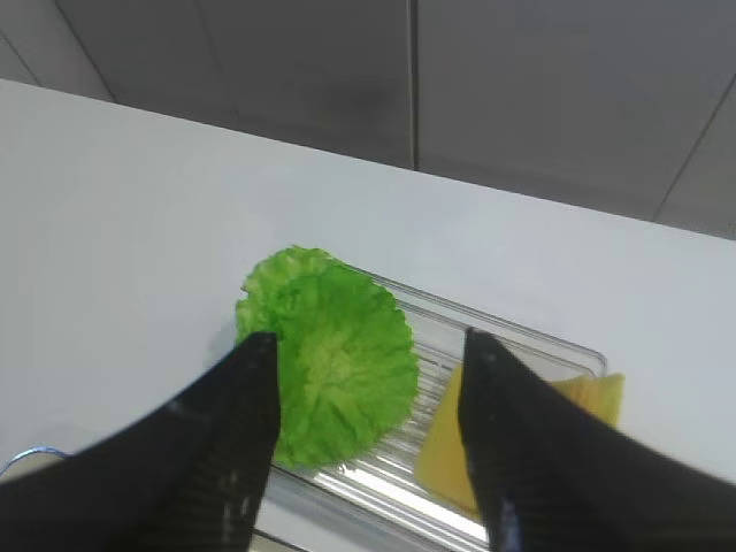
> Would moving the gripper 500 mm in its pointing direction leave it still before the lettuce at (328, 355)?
no
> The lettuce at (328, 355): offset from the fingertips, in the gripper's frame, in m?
left by 0.025, down by 0.118, forward by 0.200
